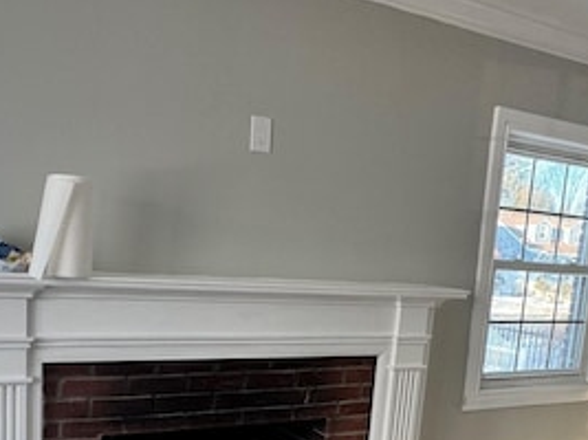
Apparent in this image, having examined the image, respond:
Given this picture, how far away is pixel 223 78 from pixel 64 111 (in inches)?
22.6

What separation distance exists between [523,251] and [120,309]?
215 centimetres

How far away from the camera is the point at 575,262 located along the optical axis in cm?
327

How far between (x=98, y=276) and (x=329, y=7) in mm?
1362

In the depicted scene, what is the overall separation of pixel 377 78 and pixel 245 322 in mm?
1152

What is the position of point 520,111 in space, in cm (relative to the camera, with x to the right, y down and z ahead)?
(100, -45, 286)

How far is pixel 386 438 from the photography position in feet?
7.49

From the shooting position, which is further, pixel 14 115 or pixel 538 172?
pixel 538 172

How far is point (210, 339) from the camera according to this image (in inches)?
74.0

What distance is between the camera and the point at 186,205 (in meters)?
2.05

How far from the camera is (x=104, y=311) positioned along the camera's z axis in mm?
1705

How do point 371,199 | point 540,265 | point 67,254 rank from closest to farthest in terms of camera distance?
point 67,254 < point 371,199 < point 540,265

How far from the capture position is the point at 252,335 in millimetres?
1956

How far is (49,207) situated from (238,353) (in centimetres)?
79

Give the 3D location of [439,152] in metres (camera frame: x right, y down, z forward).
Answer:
(0.61, -0.26, 2.64)

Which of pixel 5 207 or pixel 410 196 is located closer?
pixel 5 207

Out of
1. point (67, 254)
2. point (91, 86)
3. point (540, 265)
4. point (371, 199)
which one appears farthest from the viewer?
point (540, 265)

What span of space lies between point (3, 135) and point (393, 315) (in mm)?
1544

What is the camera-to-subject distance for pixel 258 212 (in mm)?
2193

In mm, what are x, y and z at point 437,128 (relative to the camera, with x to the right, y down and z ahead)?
(591, -356, 2641)

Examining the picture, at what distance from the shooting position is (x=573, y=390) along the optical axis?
3.12 meters

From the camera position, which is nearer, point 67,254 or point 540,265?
point 67,254

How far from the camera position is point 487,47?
2777mm
